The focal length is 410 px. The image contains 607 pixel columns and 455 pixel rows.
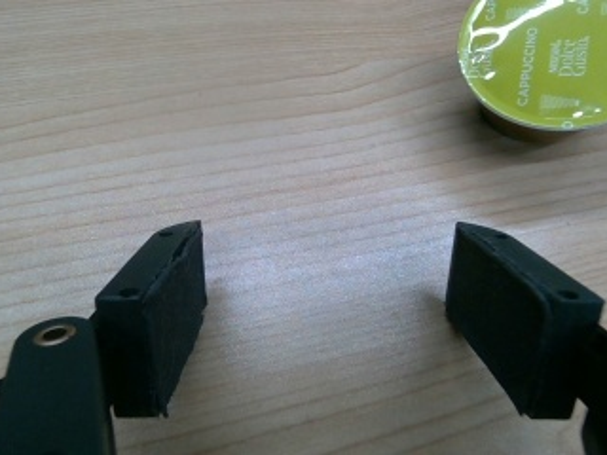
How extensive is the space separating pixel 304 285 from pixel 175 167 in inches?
2.22

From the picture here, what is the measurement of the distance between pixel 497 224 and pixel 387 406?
0.063m

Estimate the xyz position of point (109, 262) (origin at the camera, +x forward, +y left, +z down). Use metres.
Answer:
(0.112, 0.054, 0.010)

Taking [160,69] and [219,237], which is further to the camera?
[160,69]

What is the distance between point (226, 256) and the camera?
0.376 feet

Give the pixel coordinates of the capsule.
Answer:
[575,63]

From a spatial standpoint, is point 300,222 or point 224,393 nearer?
point 224,393

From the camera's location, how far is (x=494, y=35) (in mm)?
119

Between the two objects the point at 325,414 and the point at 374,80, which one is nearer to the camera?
the point at 325,414

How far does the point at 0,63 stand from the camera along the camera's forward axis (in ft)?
0.495

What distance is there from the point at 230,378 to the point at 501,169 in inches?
4.07

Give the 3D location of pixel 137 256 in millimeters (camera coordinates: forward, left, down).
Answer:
(75, 31, 5)

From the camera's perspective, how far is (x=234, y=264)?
114 mm

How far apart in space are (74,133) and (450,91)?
0.431ft

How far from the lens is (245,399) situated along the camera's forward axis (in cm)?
9.7

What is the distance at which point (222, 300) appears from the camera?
0.109 meters

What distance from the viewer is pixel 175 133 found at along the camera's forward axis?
0.136 meters

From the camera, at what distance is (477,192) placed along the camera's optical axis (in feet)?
0.421
